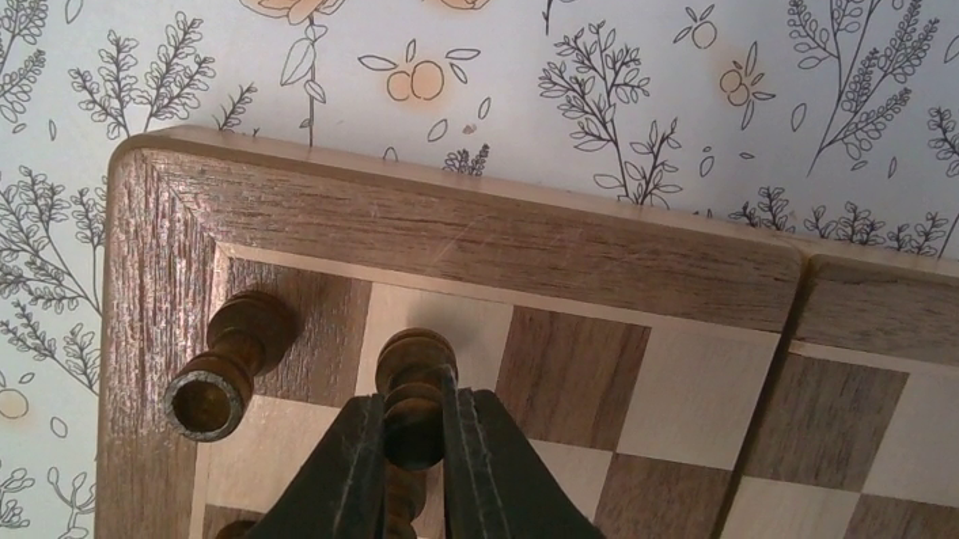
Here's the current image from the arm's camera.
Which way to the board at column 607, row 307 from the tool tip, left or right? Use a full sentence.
Horizontally, the board at column 607, row 307 is offset from the gripper to the right.
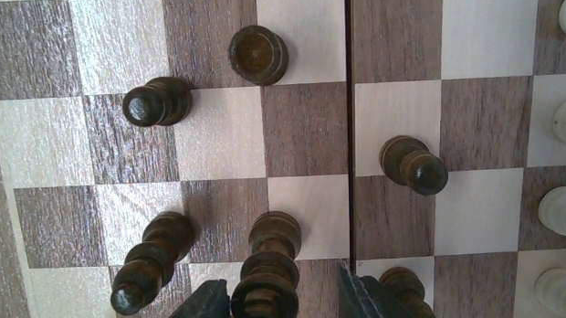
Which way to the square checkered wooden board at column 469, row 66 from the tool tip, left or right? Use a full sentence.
Horizontally, the square checkered wooden board at column 469, row 66 is offset from the gripper to the right.
